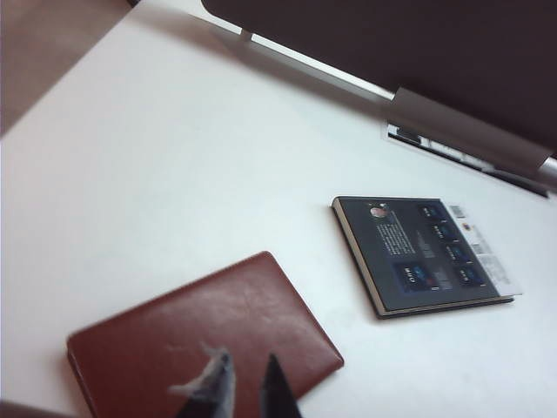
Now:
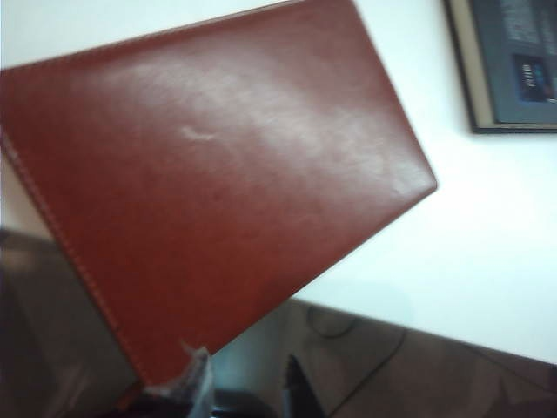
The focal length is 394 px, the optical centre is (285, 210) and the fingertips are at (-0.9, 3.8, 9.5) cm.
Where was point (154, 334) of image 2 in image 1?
out of view
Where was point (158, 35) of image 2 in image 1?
[158, 297]
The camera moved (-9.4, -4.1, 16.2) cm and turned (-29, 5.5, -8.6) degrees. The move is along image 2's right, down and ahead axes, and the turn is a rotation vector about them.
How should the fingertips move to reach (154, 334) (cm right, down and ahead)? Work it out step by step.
Match in image 1: out of view, so can't triangulate
Estimated depth ≈ 17.0 cm
Right of the camera = (x - centre x) * depth / focal length = (154 - 285) * 17.0 / 394 = -5.7 cm
Down from the camera = (y - centre y) * depth / focal length = (334 - 210) * 17.0 / 394 = 5.4 cm
Offset = (right, down, depth) - fingertips = (-5.7, 5.4, 17.0) - (-0.9, 3.8, 9.5) = (-4.8, 1.6, 7.5) cm
Between the fingers? no
